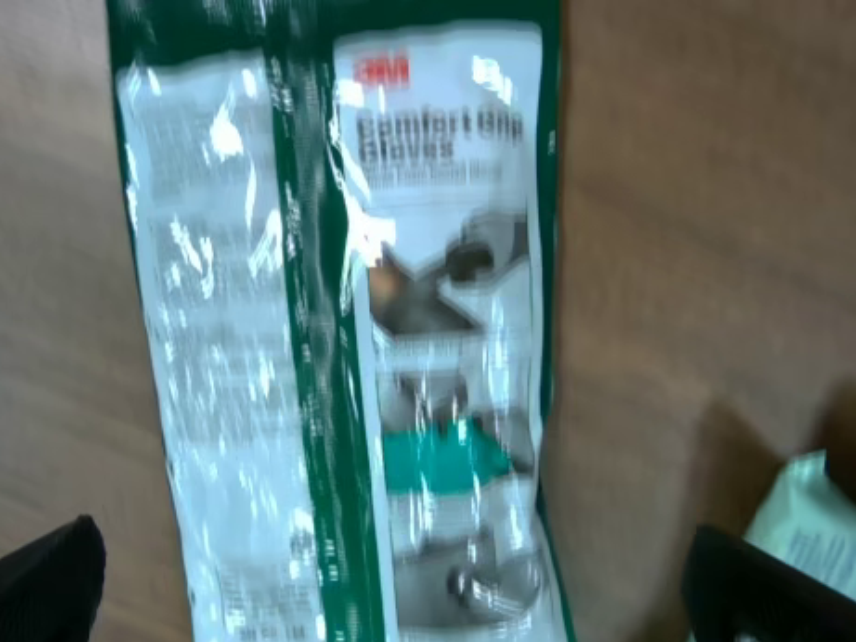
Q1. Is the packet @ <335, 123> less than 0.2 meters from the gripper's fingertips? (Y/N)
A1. Y

